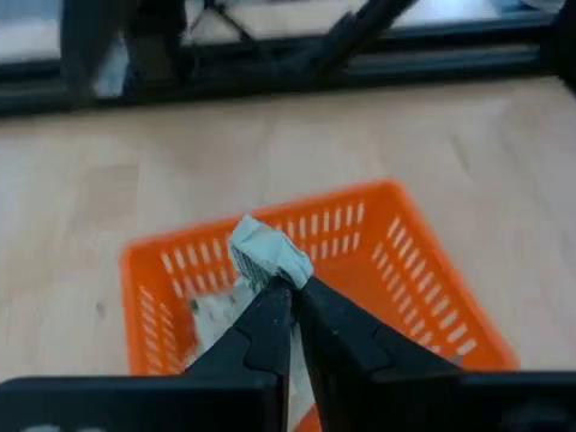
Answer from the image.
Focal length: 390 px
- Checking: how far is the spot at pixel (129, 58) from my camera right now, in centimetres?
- Around 32.1 cm.
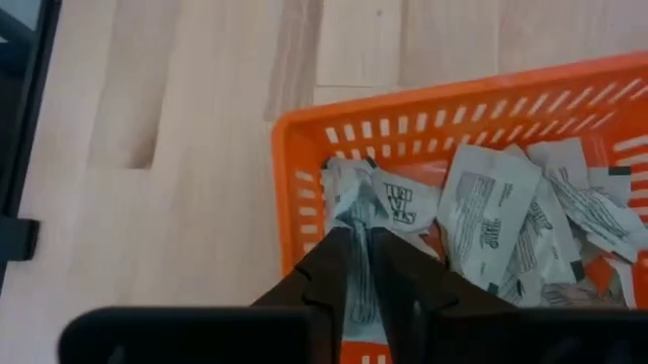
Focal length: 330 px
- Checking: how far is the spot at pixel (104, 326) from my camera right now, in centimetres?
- Around 3.5 cm.
